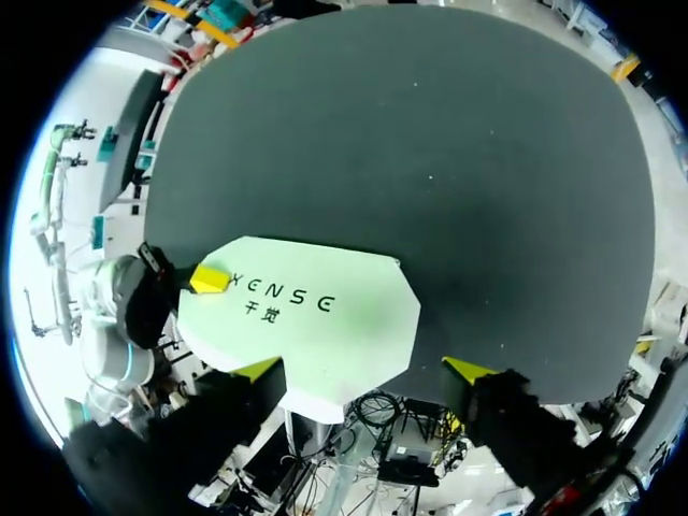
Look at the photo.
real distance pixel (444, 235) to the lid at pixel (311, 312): 16.1 cm
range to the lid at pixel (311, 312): 19.1 cm
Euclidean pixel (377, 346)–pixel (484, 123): 28.1 cm
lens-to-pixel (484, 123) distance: 19.8 cm
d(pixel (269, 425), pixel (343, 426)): 90.9 cm
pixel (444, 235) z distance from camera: 23.4 cm
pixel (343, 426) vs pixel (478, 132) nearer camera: pixel (478, 132)
